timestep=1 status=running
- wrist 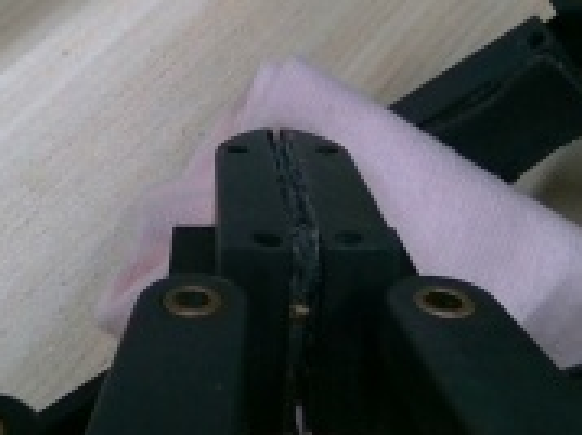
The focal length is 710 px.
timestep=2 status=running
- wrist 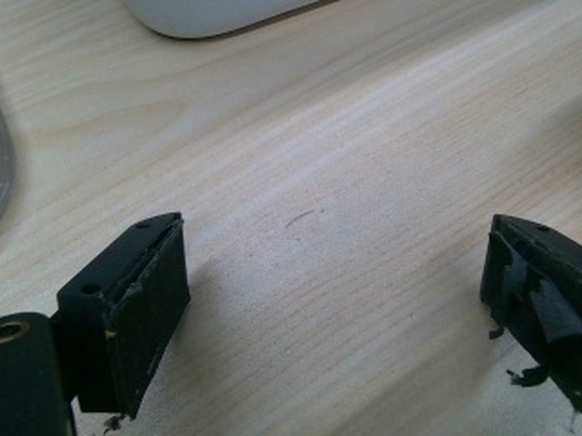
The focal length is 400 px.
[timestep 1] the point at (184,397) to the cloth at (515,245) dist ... 6.3 centimetres
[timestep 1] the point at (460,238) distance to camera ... 10.1 centimetres
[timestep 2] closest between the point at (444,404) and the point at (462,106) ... the point at (444,404)
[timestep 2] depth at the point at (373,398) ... 9.1 centimetres
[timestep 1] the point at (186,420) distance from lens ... 5.2 centimetres
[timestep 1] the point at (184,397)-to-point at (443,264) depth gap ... 4.6 centimetres
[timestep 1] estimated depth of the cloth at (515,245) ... 10.2 centimetres
